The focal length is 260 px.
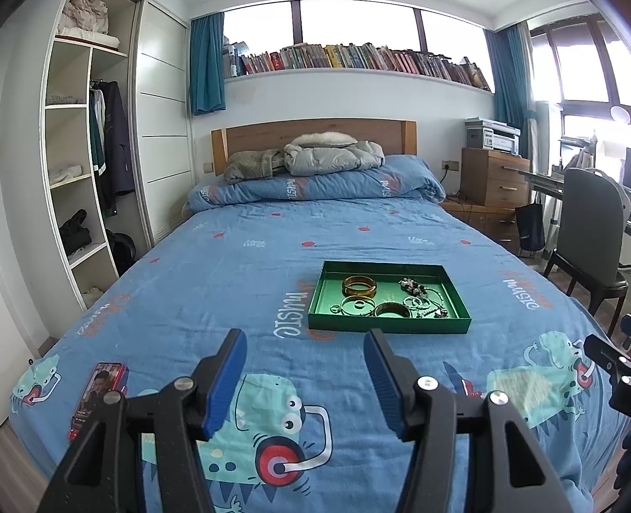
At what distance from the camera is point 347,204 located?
132.9 centimetres

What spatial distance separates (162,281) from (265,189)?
914 mm

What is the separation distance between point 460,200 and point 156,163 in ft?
7.133

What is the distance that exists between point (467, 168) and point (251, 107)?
70.21 inches

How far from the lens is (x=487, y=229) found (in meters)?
1.653

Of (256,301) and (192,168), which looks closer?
(256,301)

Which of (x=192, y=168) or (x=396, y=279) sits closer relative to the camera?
(x=396, y=279)

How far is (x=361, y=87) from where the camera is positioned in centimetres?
164.8

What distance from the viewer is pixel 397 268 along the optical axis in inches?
23.86

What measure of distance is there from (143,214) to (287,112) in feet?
4.117

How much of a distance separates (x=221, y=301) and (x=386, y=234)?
0.619m

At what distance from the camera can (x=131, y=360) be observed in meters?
0.367

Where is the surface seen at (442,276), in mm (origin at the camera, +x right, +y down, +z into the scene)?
(307, 46, 569)

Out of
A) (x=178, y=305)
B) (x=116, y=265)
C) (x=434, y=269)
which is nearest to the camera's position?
(x=178, y=305)

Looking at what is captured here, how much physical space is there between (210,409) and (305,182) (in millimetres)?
1438

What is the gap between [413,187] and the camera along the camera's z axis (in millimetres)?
1438

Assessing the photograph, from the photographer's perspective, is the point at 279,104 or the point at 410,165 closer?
the point at 410,165

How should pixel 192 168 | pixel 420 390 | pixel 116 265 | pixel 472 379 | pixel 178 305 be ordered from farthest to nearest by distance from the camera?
pixel 192 168 > pixel 116 265 > pixel 178 305 > pixel 472 379 > pixel 420 390

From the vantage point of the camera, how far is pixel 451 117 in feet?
5.569

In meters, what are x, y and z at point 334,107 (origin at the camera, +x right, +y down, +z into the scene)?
(0.152, -1.126, 1.714)

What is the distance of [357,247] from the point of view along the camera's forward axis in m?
0.794

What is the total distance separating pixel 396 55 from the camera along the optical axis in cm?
153.0

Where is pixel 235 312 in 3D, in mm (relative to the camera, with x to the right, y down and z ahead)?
(-164, 115, 502)
